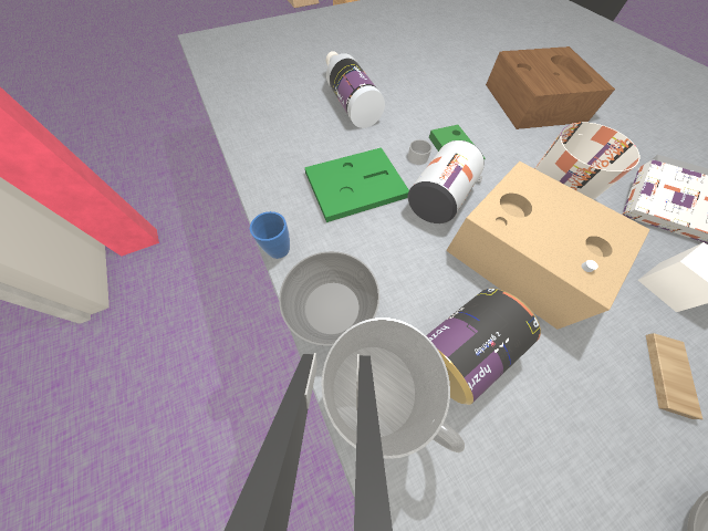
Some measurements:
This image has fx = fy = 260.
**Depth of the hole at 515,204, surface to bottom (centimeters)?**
~1.6 cm.

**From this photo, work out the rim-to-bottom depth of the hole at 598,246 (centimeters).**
~1.3 cm.

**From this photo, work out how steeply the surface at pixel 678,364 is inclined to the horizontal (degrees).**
~0°.

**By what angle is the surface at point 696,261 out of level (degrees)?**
~0°.

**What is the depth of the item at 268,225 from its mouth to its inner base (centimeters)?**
~5.2 cm.

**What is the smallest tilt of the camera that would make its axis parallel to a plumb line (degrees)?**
~28°.

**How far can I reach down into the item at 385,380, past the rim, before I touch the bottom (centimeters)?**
~11.0 cm.

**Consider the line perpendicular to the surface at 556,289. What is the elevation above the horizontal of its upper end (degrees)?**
~0°.

